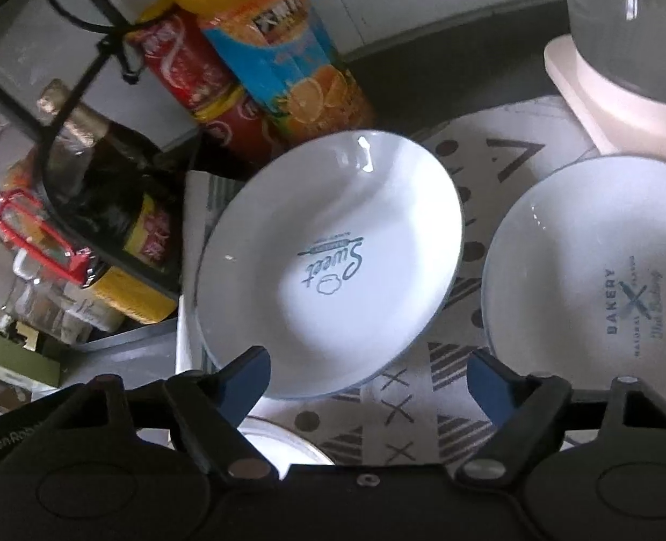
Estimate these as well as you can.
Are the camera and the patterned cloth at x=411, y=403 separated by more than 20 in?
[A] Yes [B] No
[B]
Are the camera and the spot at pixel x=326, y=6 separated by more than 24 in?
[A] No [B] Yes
[A]
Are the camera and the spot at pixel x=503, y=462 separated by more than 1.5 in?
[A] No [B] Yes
[B]
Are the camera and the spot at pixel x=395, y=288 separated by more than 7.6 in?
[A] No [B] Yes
[B]
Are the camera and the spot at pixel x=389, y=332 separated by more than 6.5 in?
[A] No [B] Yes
[B]
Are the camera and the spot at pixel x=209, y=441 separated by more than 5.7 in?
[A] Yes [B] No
[B]
